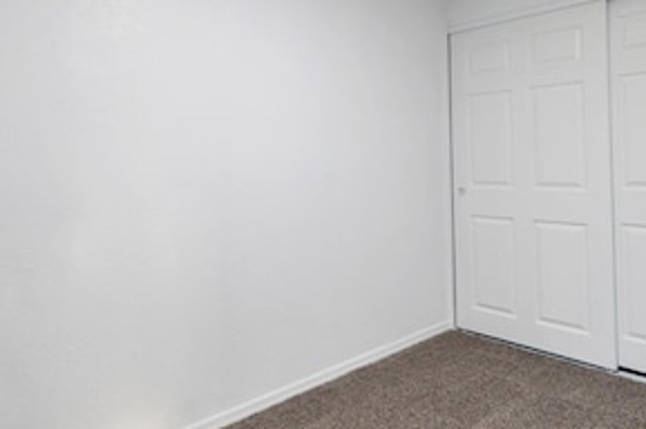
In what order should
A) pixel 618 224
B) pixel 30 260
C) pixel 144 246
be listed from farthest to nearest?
pixel 618 224 → pixel 144 246 → pixel 30 260

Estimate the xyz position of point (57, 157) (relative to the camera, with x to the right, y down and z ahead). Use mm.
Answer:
(-996, -219, 1753)

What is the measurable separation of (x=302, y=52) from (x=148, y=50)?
0.90 m

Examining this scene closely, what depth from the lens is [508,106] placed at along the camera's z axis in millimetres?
3285

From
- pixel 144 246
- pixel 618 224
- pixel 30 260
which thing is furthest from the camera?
pixel 618 224

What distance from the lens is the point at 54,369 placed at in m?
1.82

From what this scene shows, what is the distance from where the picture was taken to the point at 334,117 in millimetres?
2798

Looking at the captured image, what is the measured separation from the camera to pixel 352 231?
2955 mm

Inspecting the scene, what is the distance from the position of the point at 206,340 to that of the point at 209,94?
43.8 inches

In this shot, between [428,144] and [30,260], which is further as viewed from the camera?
[428,144]

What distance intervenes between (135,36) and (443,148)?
2349mm

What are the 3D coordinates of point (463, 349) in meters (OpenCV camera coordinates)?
(0.86, 0.82, 3.39)

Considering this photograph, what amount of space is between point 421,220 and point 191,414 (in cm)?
191

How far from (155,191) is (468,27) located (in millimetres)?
2474

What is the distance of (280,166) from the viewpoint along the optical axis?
2527 mm

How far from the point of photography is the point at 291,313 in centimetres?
266

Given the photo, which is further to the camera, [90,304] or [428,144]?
[428,144]

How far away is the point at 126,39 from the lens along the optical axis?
6.18ft

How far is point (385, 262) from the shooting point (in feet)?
10.5

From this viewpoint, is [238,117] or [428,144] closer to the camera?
[238,117]

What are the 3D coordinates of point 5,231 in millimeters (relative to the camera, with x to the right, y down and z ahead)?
(-1109, 50, 1655)

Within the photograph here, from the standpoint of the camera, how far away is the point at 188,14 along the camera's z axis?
6.79 feet

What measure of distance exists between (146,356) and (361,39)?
2074mm
